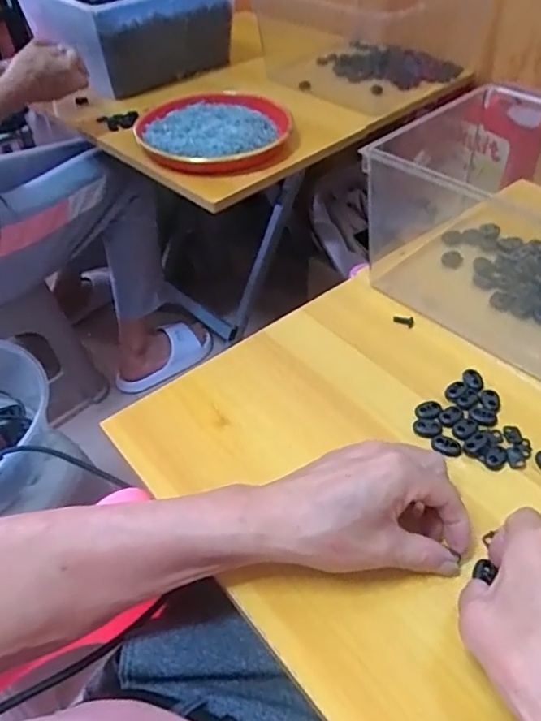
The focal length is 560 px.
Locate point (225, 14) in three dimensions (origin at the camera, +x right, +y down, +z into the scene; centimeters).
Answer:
(-8.6, -66.0, 107.4)

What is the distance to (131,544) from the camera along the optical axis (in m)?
0.325

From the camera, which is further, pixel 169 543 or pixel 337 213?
pixel 337 213

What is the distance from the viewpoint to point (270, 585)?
365 millimetres

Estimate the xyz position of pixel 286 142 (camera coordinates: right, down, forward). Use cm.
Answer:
(2.2, -30.0, 77.5)

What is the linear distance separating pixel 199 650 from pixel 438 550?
164 mm

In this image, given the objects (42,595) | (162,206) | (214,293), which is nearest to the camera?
(42,595)

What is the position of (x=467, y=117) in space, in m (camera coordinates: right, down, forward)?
(0.332, -0.410, 0.951)

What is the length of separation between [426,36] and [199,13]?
42.3 centimetres

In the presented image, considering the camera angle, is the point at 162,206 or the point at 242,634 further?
the point at 162,206

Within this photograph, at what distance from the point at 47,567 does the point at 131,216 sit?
813 millimetres

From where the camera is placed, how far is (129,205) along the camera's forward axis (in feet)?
3.294

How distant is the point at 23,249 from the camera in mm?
849

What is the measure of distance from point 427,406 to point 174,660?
0.260 m

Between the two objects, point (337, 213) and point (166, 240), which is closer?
point (337, 213)

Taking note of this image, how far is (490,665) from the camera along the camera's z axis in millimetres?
266

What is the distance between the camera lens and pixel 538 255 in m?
0.574

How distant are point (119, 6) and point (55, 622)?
0.939 m

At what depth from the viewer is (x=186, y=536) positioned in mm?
324

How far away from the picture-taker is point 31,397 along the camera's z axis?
738mm

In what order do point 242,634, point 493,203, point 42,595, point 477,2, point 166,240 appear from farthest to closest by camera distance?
point 166,240 > point 477,2 > point 493,203 > point 242,634 > point 42,595

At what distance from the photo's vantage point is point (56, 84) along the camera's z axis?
79.1 cm

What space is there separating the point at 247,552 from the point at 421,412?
0.196 metres
